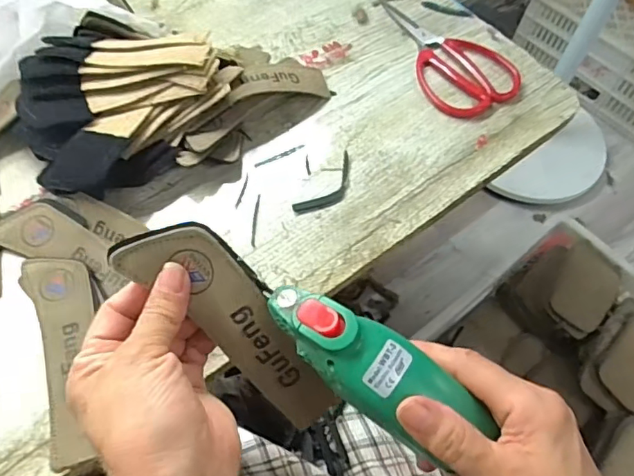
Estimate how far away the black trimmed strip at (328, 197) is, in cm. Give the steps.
Edge pixels: (349, 155), (294, 212)
Real size ≈ 6.9 cm
Size in pixels = √((349 - 294)² + (212 - 155)²) = 79 px
Focal length ≈ 530 px
Depth = focal length · real size / size in pixels = 530 · 6.9 / 79 = 46.3 cm
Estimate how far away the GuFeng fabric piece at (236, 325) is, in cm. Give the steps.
Edge pixels: (141, 233), (338, 403)
Real size ≈ 14.6 cm
Size in pixels = √((338 - 141)² + (403 - 233)²) = 260 px
Depth = focal length · real size / size in pixels = 530 · 14.6 / 260 = 29.8 cm
